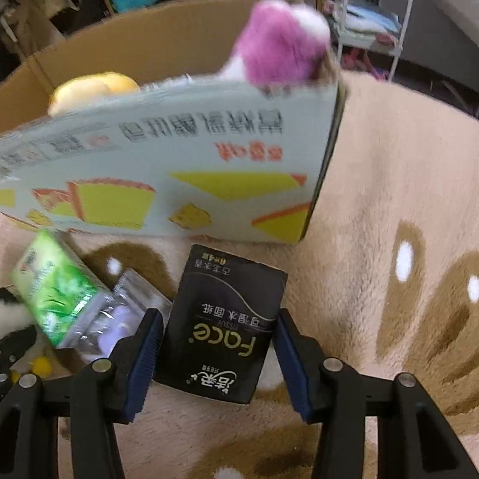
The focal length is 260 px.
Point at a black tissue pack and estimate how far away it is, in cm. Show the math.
Position in the image: (225, 327)
Edge pixels: (170, 311), (270, 342)
Size in pixels = √((270 - 170)² + (342 - 311)²) = 105 px
True size ≈ 4.5 cm
Distance from the camera = focal length × true size / size in pixels = 260 × 4.5 / 105 = 11.1 cm
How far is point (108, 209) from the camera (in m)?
0.143
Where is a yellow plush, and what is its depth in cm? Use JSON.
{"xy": [91, 89], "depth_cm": 12.8}
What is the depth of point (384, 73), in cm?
74.6
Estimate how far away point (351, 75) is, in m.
0.230
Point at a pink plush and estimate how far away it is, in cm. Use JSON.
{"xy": [282, 46], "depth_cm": 7.3}
